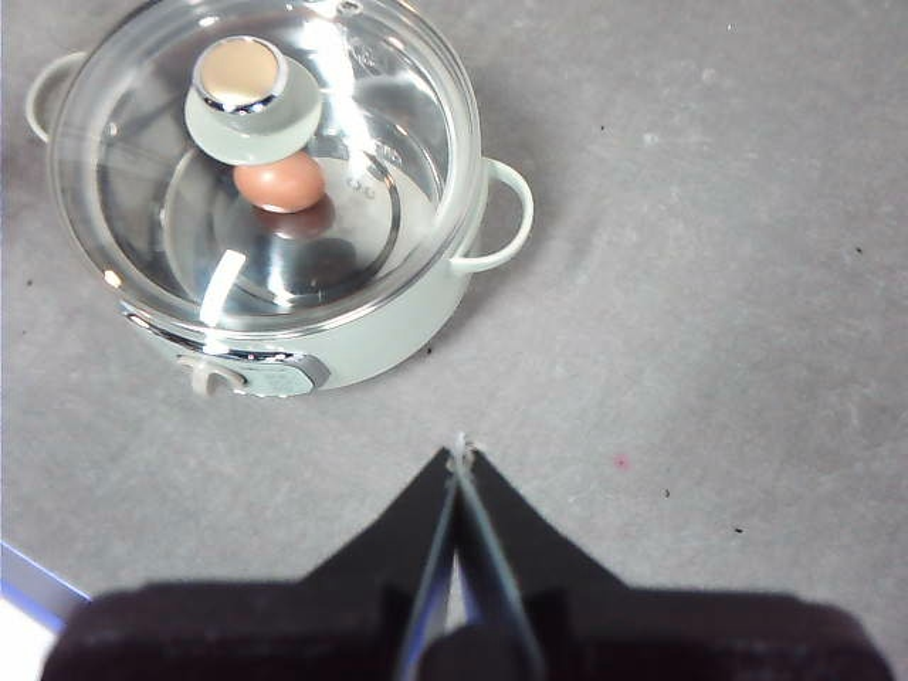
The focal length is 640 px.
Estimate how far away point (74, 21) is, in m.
0.539
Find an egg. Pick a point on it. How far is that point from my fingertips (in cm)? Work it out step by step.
Where the fingertips would meet: at (464, 461), depth ≈ 13.4 cm
Egg: at (288, 185), depth ≈ 41.1 cm
Forward = object depth - fingertip depth = 41.1 - 13.4 = 27.7 cm
Right of the fingertips ≈ -11.3 cm
Down from the fingertips ≈ -12.4 cm
Total distance = √(forward² + right² + down²) = √(27.7² + (-11.3)² + (-12.4)²) = 32.4 cm
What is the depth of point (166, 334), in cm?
35.0
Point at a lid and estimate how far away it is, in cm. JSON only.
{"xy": [209, 263], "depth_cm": 44.0}
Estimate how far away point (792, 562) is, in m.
0.436
